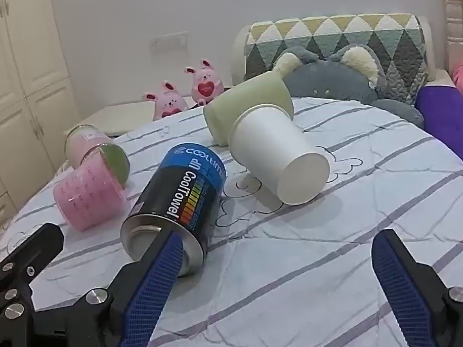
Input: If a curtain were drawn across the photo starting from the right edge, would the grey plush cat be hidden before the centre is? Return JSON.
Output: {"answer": "yes"}
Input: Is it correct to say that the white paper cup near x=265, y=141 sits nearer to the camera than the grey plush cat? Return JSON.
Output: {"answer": "yes"}
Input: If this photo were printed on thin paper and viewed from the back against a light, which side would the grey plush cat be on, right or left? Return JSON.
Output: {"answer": "left"}
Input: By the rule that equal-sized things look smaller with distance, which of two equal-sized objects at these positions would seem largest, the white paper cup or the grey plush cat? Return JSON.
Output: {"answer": "the white paper cup"}
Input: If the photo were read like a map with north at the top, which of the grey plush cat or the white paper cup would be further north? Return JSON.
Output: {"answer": "the grey plush cat"}
